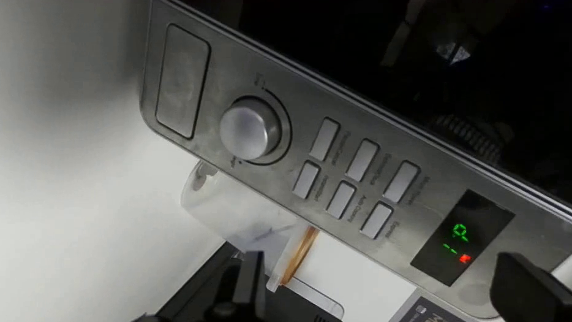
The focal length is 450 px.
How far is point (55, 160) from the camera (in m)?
0.25
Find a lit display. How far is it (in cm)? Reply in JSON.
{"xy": [462, 238], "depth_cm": 21.9}
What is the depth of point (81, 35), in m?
0.22
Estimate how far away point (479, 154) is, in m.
0.20
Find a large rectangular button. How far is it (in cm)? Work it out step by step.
Position in the image: (181, 81)
Edge pixels: (175, 131), (189, 32)
Size in pixels = sqrt((189 - 175)^2 + (131 - 32)^2) = 100 px
Real size ≈ 5.8 cm
Distance = focal length * real size / size in pixels = 450 * 5.8 / 100 = 26.1 cm
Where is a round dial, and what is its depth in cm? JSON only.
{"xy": [249, 128], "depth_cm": 22.8}
